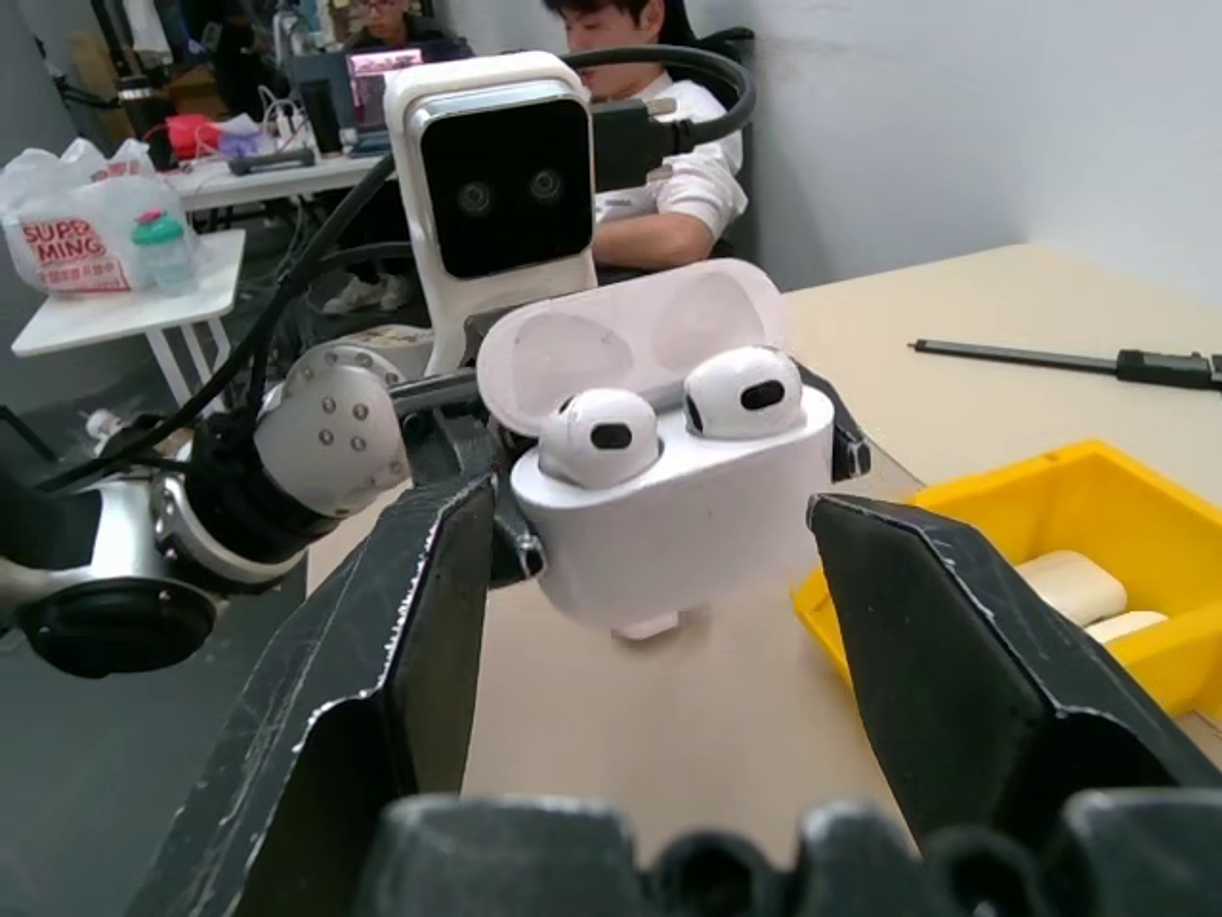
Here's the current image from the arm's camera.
<question>To pick up the earbud @ 745,392, how wide is it across? [centimeters]</question>
<answer>1.9 centimetres</answer>
<question>Depth estimate for the white case @ 711,524, please. [centimeters]</question>
<answer>12.8 centimetres</answer>
